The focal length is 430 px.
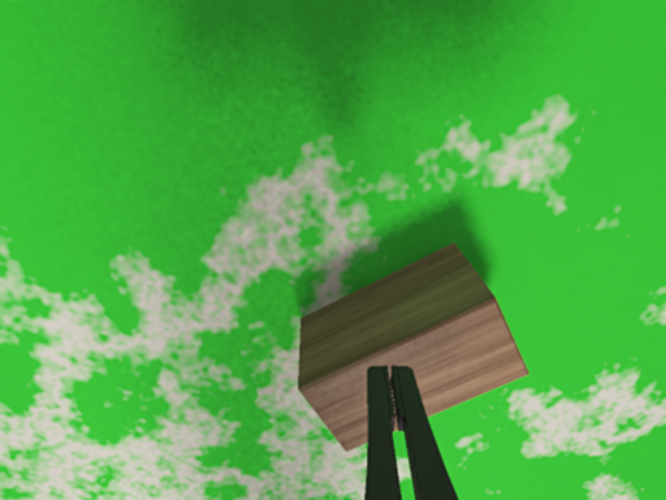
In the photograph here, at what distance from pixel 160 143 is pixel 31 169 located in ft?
0.177

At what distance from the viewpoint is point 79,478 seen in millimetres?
247

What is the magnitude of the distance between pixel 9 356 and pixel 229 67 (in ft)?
0.580

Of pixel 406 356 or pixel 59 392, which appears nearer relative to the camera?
pixel 406 356

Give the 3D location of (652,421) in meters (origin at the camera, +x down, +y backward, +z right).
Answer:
(0.099, -0.249, 0.185)

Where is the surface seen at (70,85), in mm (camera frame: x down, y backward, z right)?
(-62, -161, -98)

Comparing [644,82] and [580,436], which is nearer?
[644,82]

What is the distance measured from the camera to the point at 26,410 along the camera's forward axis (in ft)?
0.736

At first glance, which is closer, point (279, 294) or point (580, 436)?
point (279, 294)

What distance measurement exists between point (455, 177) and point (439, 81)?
0.040 meters

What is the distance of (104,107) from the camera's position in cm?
16.5

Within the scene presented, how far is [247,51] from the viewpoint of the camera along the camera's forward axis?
0.159 metres

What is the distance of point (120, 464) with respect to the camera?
24.4 cm

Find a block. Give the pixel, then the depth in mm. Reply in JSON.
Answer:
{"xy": [411, 330], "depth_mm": 158}

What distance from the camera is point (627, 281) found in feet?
0.683

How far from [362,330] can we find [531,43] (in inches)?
5.03

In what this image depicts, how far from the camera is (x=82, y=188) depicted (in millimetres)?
177

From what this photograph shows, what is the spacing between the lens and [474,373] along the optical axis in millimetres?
163
